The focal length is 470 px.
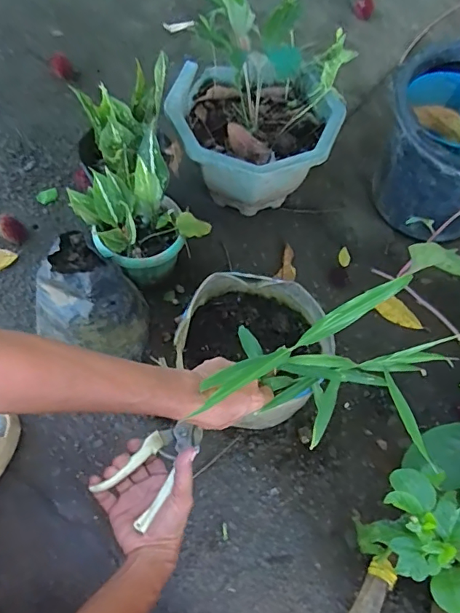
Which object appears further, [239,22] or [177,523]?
[239,22]

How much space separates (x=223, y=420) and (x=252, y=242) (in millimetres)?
444

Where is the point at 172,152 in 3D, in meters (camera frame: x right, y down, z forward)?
(-0.090, -0.234, 0.774)

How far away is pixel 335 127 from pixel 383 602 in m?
0.69

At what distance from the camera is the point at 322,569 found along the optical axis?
1.967ft

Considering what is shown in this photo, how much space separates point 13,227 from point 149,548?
0.59 meters

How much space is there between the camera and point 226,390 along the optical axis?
40.3cm

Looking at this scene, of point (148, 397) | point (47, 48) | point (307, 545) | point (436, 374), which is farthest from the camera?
point (47, 48)

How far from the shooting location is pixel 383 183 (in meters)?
0.88

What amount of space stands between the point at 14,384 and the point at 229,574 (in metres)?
0.43

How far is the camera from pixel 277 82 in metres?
0.86

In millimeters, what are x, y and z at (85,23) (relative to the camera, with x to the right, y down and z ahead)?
(-316, -605, 1110)

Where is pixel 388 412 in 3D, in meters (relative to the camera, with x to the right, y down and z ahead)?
(0.247, 0.168, 0.728)

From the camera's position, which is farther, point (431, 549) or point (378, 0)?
point (378, 0)

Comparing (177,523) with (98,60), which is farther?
(98,60)

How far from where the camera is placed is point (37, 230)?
83.1 centimetres

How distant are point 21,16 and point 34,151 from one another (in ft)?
1.36

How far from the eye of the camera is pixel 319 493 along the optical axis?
0.65 metres

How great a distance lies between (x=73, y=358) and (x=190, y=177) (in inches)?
22.07

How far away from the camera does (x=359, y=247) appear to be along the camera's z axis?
886 mm

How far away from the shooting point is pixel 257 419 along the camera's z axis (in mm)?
604

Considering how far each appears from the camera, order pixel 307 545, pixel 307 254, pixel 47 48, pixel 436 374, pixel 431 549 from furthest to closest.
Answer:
1. pixel 47 48
2. pixel 307 254
3. pixel 436 374
4. pixel 307 545
5. pixel 431 549

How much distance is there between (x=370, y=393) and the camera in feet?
2.40
